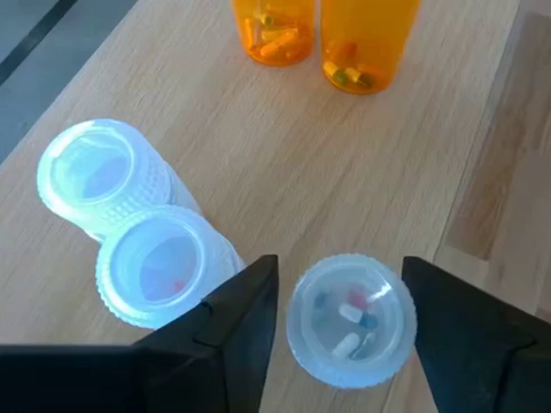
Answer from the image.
Counting only the direction the gripper points, the orange bottle @ (x=273, y=21) is ahead of the jaw tips by 3.8 inches.
The distance separating the white cap @ (x=167, y=258) from the fingertips is 2.0 inches.
The side of the gripper that the orange bottle @ (x=273, y=21) is on is the left.
